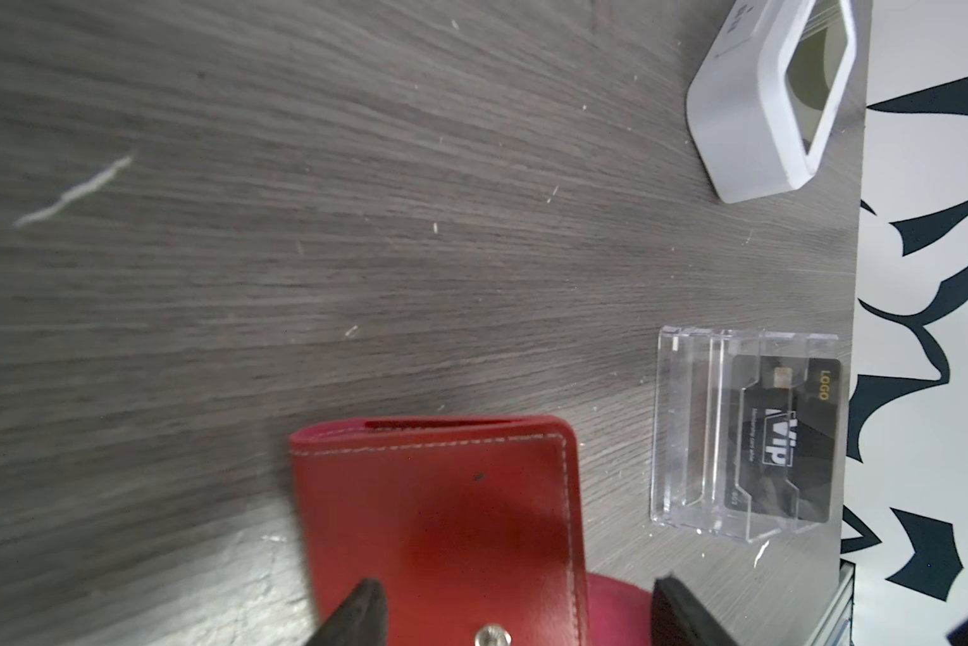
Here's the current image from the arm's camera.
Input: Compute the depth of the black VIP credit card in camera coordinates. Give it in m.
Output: 0.231m
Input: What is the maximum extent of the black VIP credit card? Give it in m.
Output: 0.081m
